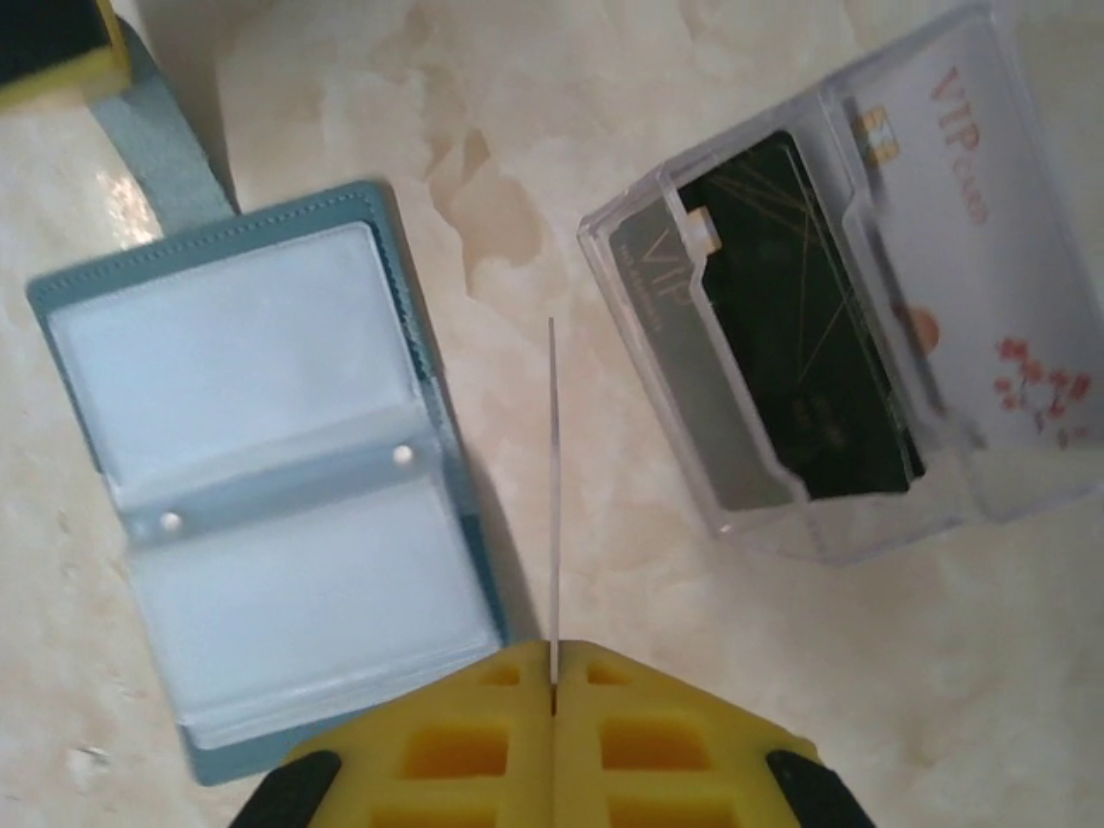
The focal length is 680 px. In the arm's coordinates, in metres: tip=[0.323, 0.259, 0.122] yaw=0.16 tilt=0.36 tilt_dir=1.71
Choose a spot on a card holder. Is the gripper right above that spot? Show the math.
Card holder: pixel (247, 363)
Spot straight below the gripper: (549, 503)
Gap right in the picture ≈ -0.085 m
Gap up in the picture ≈ 0.043 m
Picture right, in the arm's axes = (cos(yaw), sin(yaw)) = (cos(0.16), sin(0.16)) = (0.987, 0.159)
Picture up, in the arm's axes = (-sin(yaw), cos(yaw)) = (-0.159, 0.987)
Move = gap right * picture right + gap up * picture up = -0.085 * (0.987, 0.159) + 0.043 * (-0.159, 0.987) = (-0.091, 0.029) m
Target = tip + move = (0.323, 0.259) + (-0.091, 0.029) = (0.232, 0.288) m
Length of the move = sqrt((-0.091)^2 + 0.029^2) = 0.096 m
Lined up (within 0.02 m)? 0.096 >= 0.02, so no
